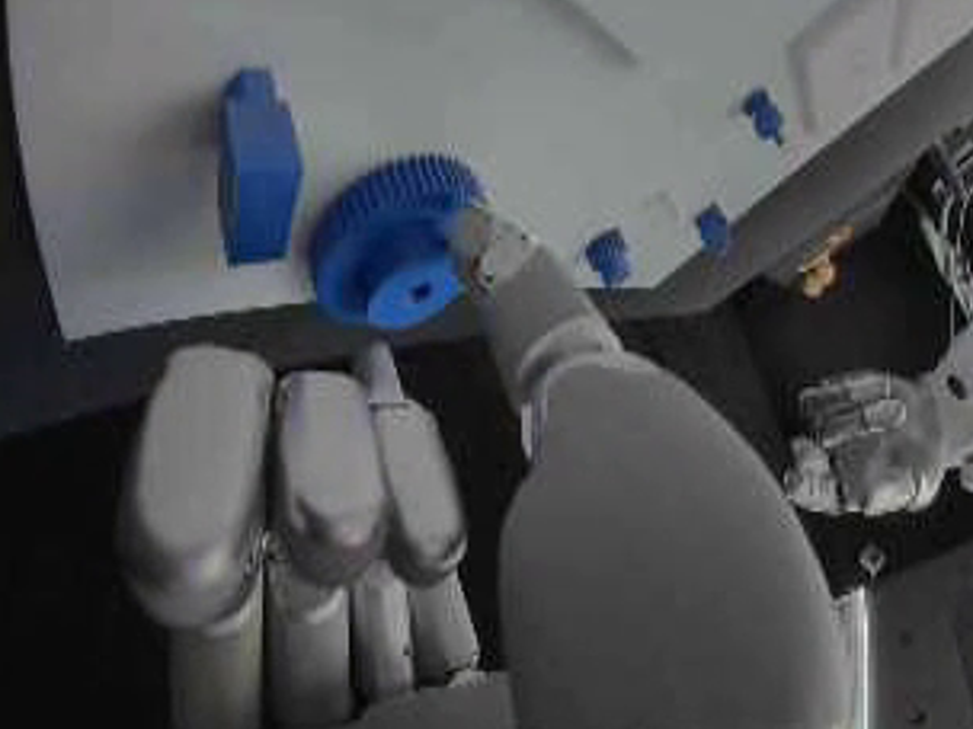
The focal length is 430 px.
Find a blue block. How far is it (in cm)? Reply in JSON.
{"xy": [260, 171], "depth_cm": 6.2}
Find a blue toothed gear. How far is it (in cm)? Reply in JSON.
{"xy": [395, 244], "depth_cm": 12.0}
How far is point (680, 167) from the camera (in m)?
0.185
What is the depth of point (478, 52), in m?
0.091
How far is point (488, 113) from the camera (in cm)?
11.1
